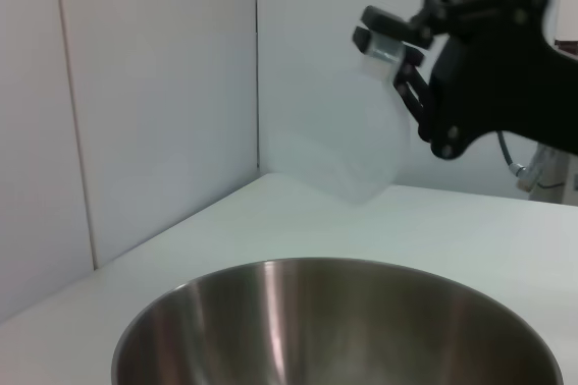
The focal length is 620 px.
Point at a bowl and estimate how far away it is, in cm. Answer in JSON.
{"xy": [245, 340], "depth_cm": 40.4}
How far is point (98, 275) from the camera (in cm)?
60.5
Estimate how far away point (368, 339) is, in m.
0.410
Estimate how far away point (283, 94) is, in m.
0.877
